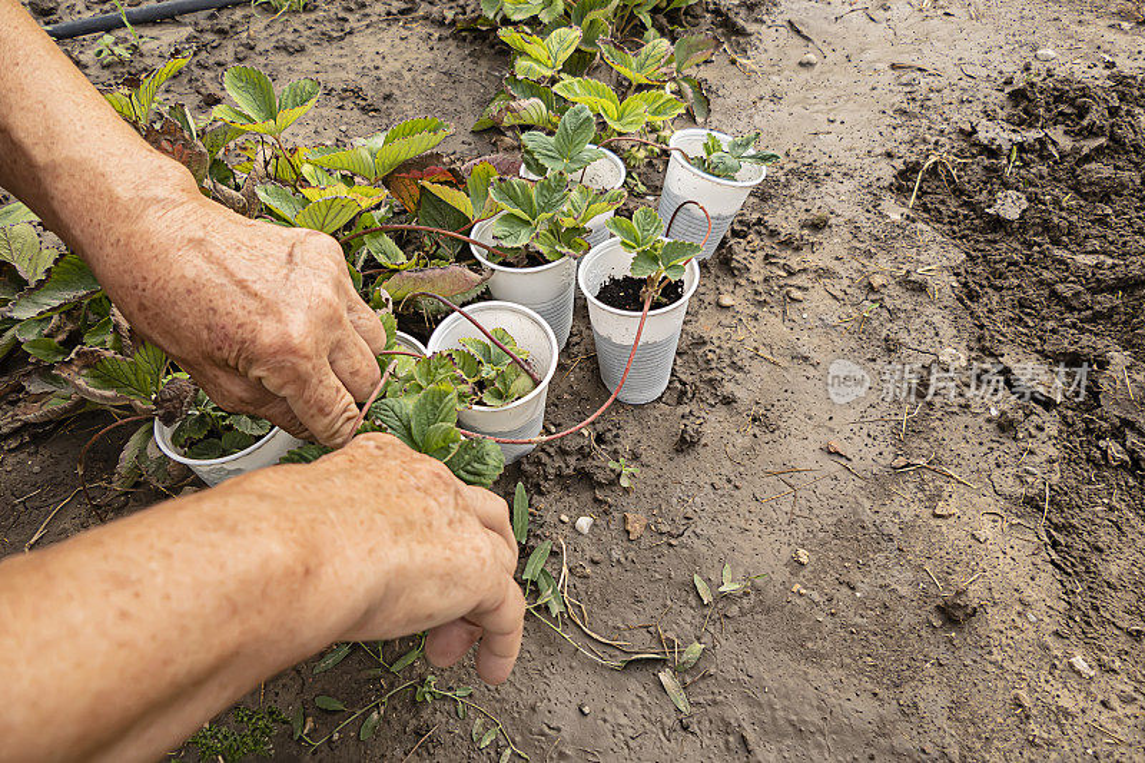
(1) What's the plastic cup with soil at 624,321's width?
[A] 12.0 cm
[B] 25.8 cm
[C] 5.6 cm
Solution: C
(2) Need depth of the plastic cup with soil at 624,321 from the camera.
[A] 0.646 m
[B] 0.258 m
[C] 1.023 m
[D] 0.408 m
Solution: D
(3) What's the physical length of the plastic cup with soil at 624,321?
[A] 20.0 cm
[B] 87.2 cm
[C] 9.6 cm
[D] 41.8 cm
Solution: C
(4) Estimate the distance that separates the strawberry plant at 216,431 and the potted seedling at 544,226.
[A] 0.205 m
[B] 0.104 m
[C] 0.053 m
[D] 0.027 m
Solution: A
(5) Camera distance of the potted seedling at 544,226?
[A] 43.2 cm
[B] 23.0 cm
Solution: A
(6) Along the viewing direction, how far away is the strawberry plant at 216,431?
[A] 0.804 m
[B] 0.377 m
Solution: B
